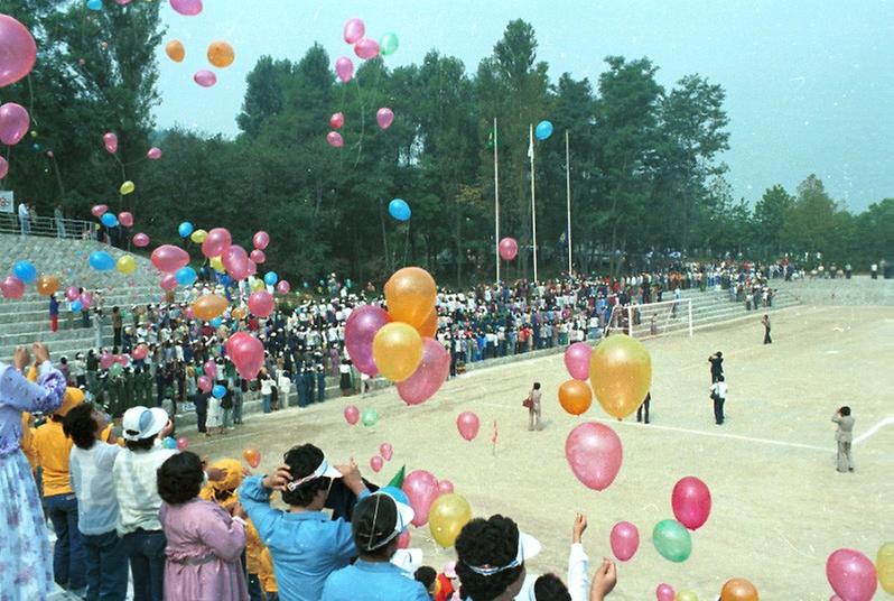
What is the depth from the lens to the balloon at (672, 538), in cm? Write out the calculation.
Edge pixels: (672, 519), (672, 562)
Physical size across the view ≈ 29.2 cm
Apparent size = 562 - 519 = 43 px
Focal length ≈ 790 px
Distance from the camera = focal length × physical size / apparent size = 790 × 29.2 / 43 = 536.5 cm
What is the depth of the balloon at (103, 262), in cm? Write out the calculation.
Edge pixels: (88, 261), (115, 261)
Physical size across the view ≈ 37.7 cm
Apparent size = 115 - 88 = 27 px
Distance from the camera = focal length × physical size / apparent size = 790 × 37.7 / 27 = 1103.1 cm
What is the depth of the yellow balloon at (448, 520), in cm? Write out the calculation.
Edge pixels: (463, 496), (434, 540)
Physical size across the view ≈ 33.0 cm
Apparent size = √((463 - 434)² + (540 - 496)²) = 53 px
Distance from the camera = focal length × physical size / apparent size = 790 × 33.0 / 53 = 491.9 cm
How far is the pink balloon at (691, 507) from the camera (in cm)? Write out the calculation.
Edge pixels: (691, 476), (691, 531)
Physical size across the view ≈ 39.1 cm
Apparent size = 531 - 476 = 55 px
Distance from the camera = focal length × physical size / apparent size = 790 × 39.1 / 55 = 561.6 cm
